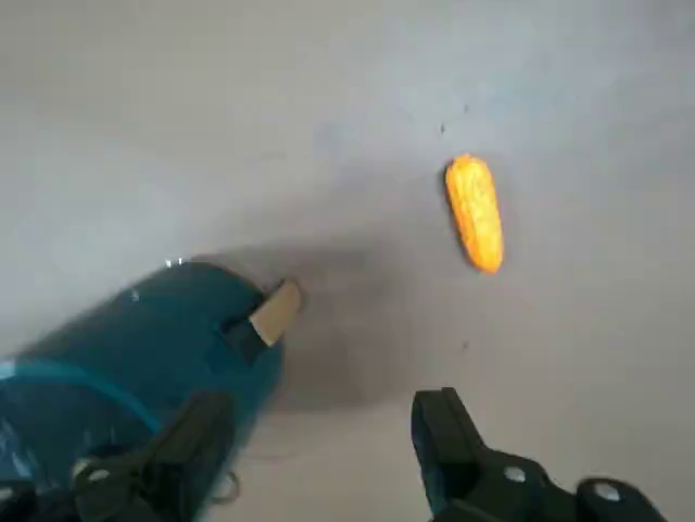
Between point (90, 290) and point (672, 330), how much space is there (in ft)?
2.447

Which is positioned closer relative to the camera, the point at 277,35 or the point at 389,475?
the point at 277,35

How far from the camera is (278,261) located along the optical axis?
528 mm

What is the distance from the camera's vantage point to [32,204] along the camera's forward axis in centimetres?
53.6

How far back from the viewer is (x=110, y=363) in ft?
1.020

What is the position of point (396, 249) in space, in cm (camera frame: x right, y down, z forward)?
(5.6, -1.9, 51.2)

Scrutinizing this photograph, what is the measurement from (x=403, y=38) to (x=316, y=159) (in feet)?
0.526

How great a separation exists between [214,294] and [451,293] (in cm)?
28.1

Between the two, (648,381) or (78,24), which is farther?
(648,381)

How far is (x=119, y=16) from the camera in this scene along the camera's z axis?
0.469 m

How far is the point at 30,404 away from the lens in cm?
30.6

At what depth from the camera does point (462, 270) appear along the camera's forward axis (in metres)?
0.512

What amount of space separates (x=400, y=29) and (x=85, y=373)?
1.436 ft

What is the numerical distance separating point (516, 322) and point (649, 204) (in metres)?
0.199

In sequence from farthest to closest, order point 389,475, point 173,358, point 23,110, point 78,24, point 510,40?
point 389,475, point 23,110, point 78,24, point 510,40, point 173,358

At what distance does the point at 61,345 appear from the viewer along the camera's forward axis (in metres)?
0.320

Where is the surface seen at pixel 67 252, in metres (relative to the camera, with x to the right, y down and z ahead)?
(-0.373, -0.017, 0.549)

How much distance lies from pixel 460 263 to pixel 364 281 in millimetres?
120

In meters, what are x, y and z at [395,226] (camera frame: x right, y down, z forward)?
(0.054, -0.046, 0.505)

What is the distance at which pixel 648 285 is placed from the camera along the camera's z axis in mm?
496

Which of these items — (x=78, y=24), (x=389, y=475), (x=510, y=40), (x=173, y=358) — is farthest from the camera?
(x=389, y=475)

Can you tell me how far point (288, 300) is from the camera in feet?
1.611

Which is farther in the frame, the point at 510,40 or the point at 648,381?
the point at 648,381
